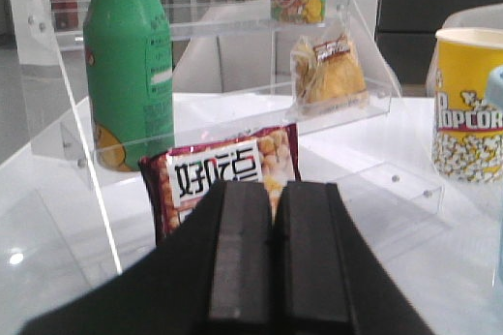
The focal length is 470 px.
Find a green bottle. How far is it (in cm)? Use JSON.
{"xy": [127, 39], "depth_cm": 34.9}
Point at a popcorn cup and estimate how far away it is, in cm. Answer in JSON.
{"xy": [469, 147], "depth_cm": 58.0}
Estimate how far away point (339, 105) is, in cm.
50.1
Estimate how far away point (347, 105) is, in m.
0.509
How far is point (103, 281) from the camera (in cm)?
40.6
